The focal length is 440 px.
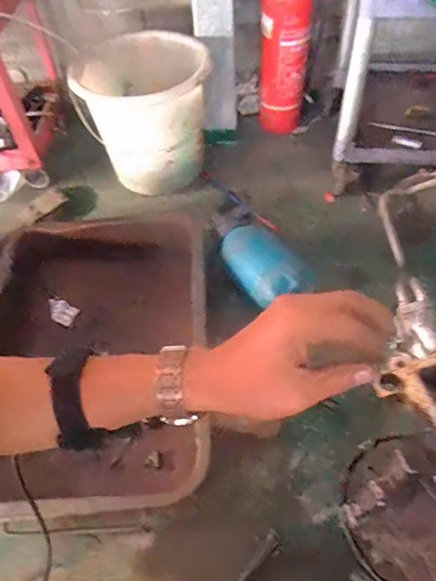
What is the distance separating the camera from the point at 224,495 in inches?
28.07

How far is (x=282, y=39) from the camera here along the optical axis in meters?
1.097

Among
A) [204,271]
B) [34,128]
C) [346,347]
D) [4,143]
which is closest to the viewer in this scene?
[346,347]

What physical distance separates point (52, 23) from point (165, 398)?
4.348ft

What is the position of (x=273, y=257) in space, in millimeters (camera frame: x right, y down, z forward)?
(120, -71, 966)

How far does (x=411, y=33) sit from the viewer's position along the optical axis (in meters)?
1.174

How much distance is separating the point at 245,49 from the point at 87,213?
653 millimetres

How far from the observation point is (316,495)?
0.693 metres

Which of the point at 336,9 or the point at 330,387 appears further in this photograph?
the point at 336,9

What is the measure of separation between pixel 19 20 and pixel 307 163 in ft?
2.883

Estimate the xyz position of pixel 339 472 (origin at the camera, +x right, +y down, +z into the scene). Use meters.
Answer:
(0.192, 0.288, 0.702)

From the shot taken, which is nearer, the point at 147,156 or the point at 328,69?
the point at 147,156

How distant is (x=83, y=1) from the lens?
1.157 meters

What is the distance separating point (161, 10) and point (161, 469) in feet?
3.800

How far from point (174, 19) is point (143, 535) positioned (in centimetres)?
126.2

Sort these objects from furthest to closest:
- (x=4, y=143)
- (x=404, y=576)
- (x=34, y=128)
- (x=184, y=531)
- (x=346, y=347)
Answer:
(x=34, y=128), (x=4, y=143), (x=184, y=531), (x=404, y=576), (x=346, y=347)

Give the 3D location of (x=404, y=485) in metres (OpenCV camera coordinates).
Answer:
(0.281, 0.294, 0.667)

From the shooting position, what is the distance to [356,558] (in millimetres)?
642

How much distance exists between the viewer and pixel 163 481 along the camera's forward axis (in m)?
0.765

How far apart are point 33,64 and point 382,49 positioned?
98.7cm

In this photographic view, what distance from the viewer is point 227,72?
3.669 ft

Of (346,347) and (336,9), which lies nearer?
(346,347)

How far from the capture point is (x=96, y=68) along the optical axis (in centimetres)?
103.8
